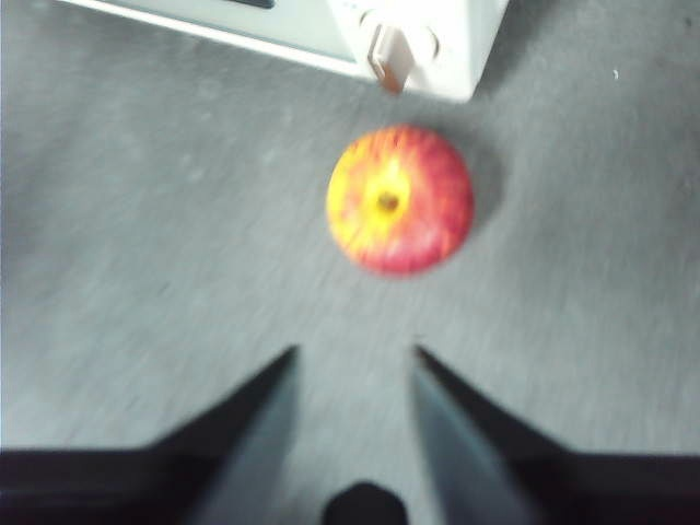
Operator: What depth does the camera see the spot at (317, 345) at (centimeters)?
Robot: 29 cm
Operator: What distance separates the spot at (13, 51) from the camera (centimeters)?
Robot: 38 cm
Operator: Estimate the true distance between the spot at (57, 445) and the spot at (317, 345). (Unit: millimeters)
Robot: 187 mm
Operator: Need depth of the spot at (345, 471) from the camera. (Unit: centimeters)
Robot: 28 cm
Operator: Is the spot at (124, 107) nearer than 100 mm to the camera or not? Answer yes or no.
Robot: No
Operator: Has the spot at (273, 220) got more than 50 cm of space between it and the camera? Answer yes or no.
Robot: No
